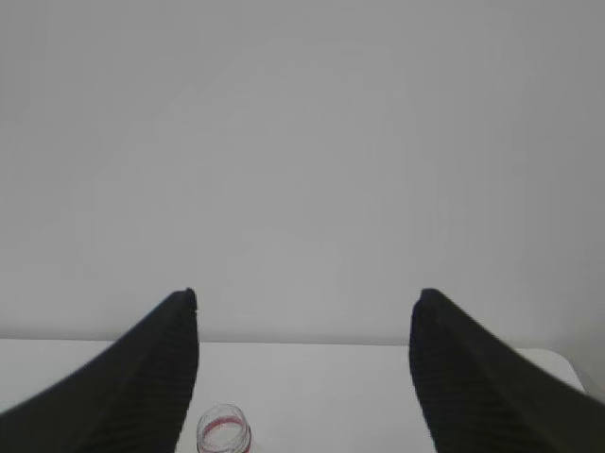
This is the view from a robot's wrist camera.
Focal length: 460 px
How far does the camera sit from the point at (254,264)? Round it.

57 centimeters

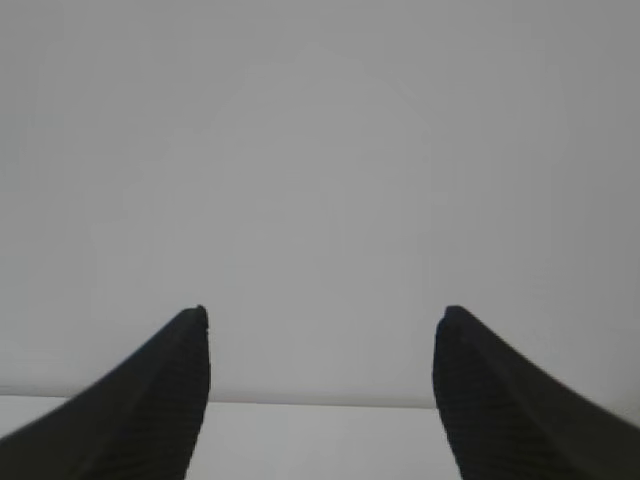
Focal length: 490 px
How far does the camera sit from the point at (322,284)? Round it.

52 centimeters

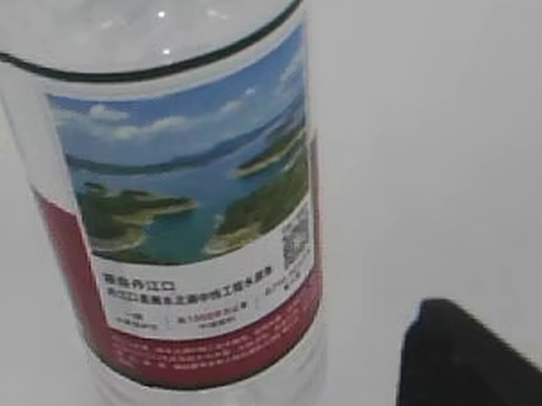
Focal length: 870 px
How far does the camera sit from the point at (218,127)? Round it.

15 centimeters

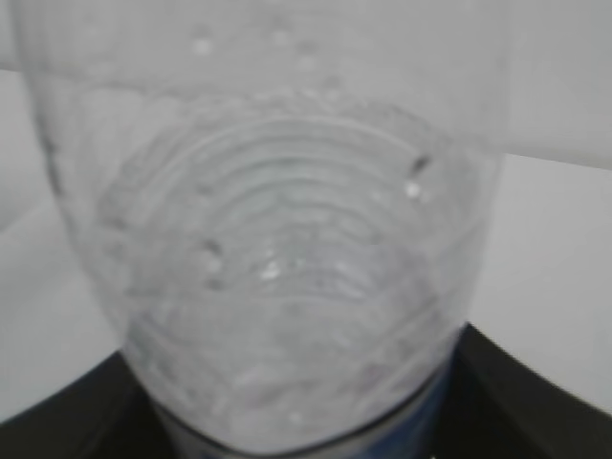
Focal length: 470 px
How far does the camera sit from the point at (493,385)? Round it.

8 centimeters

